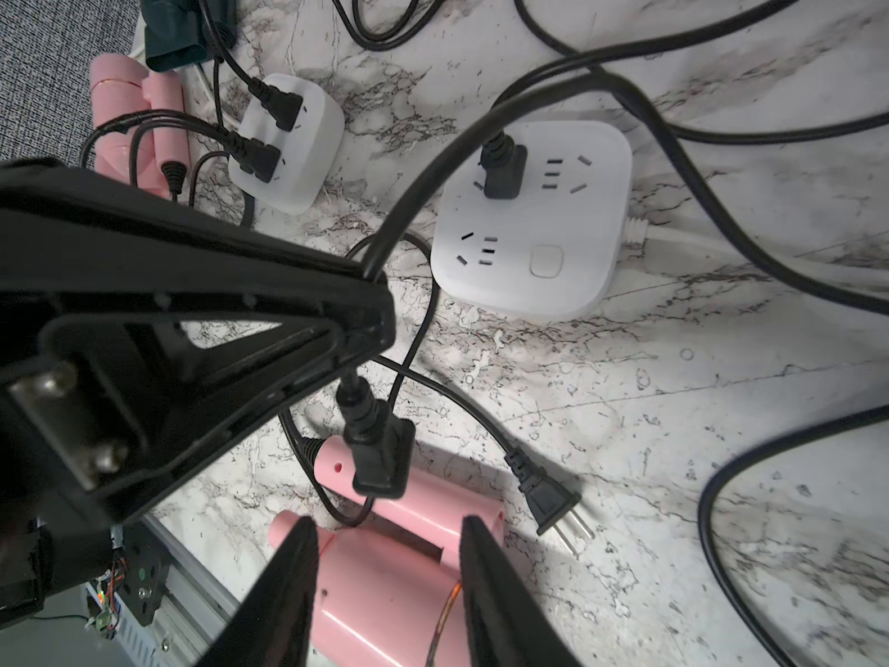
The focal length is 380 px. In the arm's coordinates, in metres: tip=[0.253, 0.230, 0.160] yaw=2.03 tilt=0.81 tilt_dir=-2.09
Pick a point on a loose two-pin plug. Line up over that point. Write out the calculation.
Loose two-pin plug: at (545, 502)
Spot straight below the gripper: (515, 465)
Error right in the picture ≈ 0.014 m
Error up in the picture ≈ -0.016 m
Picture right, in the arm's axes = (cos(yaw), sin(yaw)) = (cos(2.03), sin(2.03)) = (-0.443, 0.896)
Picture up, in the arm's axes = (-sin(yaw), cos(yaw)) = (-0.896, -0.443)
Move = error right · picture right + error up · picture up = 0.014 · (-0.443, 0.896) + (-0.016) · (-0.896, -0.443) = (0.008, 0.020) m
Target = tip + move = (0.253, 0.230) + (0.008, 0.020) = (0.261, 0.250) m
Distance to move = √(0.008² + 0.020²) = 0.022 m
Lined up already (within 0.02 m)? 0.022 ≥ 0.02, so no
